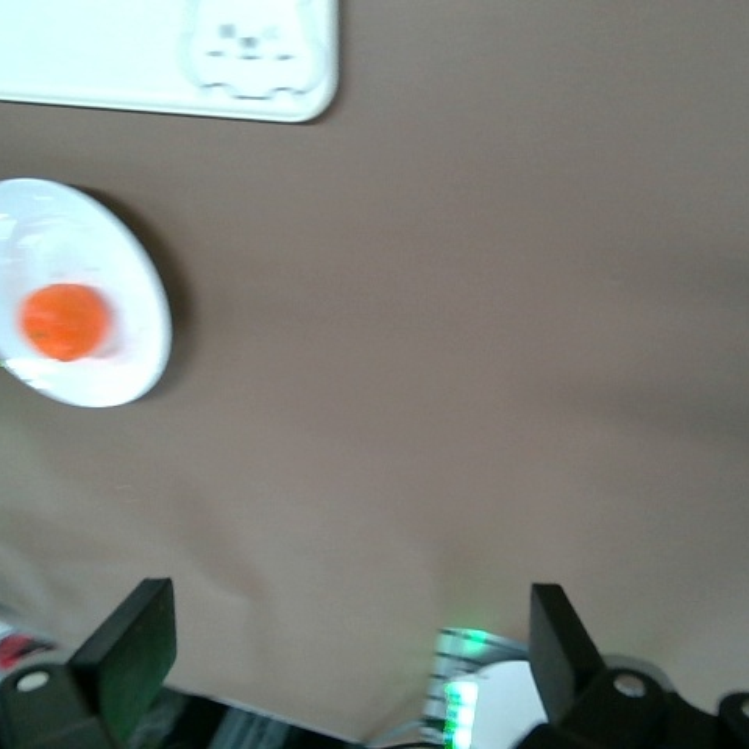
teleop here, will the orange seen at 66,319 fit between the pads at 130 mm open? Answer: Yes.
